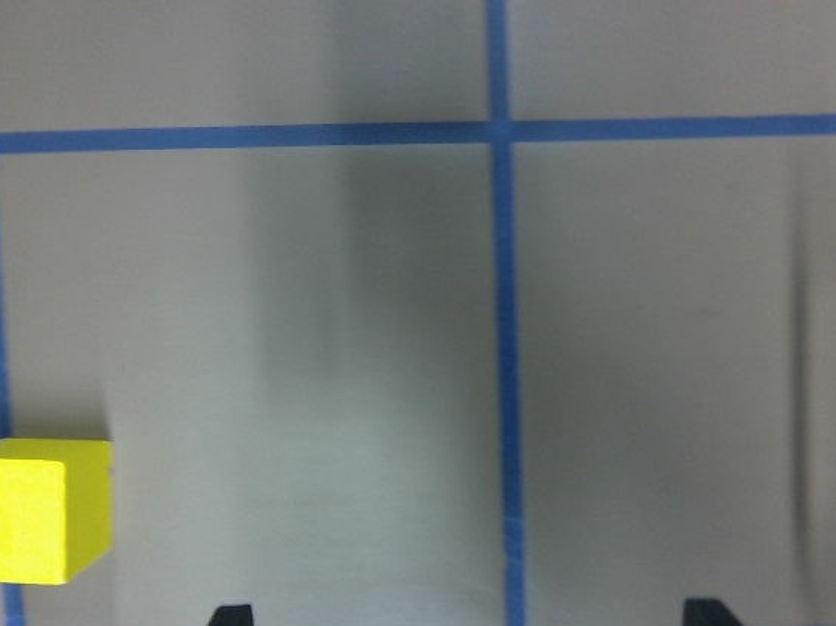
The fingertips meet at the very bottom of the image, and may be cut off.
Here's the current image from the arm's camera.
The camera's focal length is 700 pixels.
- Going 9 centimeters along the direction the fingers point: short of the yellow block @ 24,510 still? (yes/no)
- Yes
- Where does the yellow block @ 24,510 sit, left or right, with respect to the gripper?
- Left
